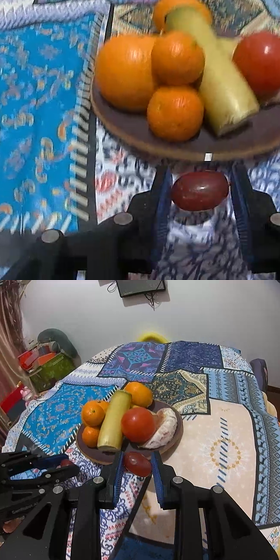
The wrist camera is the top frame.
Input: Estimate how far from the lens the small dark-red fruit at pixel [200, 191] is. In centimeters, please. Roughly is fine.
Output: 11 cm
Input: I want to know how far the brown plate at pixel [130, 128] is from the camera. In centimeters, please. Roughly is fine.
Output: 17 cm
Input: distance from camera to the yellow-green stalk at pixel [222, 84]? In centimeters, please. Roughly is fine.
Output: 15 cm
